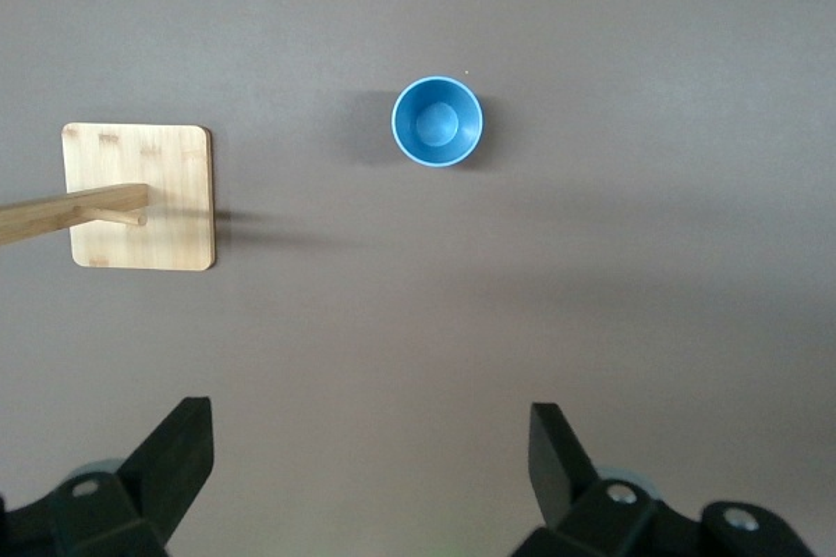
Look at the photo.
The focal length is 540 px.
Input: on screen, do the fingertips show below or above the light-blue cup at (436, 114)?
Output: below
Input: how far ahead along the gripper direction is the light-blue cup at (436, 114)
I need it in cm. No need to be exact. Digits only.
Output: 42
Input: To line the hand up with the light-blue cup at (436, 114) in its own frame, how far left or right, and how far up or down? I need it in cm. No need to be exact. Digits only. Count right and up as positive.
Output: [+4, +15]
